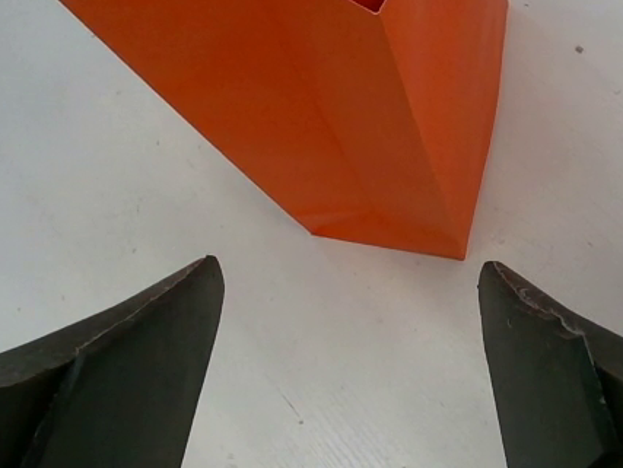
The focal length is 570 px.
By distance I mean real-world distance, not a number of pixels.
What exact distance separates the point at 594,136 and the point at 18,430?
1.297ft

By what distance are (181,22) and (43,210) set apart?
1.191 ft

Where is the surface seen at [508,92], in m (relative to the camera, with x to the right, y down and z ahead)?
(0.145, -0.104, 0.405)

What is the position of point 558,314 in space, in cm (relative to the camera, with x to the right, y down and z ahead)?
(4.5, 1.5, 10.1)

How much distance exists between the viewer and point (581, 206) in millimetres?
368

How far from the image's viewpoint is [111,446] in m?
0.093

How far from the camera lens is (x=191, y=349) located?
0.130 meters

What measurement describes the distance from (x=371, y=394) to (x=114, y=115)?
12.42 inches

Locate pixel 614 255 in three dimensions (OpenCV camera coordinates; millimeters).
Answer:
(198, 15, 353)

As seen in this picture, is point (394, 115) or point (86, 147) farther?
point (86, 147)

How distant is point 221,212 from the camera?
17.51 inches

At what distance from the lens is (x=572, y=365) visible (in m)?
0.080

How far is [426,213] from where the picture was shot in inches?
11.94

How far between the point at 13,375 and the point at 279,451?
329 millimetres

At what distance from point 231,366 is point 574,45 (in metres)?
0.340

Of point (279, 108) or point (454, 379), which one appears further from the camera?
point (454, 379)

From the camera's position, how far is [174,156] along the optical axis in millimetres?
471

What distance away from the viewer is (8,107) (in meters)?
0.537

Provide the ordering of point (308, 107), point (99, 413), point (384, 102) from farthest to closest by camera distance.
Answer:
point (308, 107), point (384, 102), point (99, 413)

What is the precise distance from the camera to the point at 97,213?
1.563 ft

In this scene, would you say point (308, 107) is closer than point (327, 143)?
Yes

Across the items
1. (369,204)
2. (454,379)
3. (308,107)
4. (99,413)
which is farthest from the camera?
(454,379)

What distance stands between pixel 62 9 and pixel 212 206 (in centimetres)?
26.9
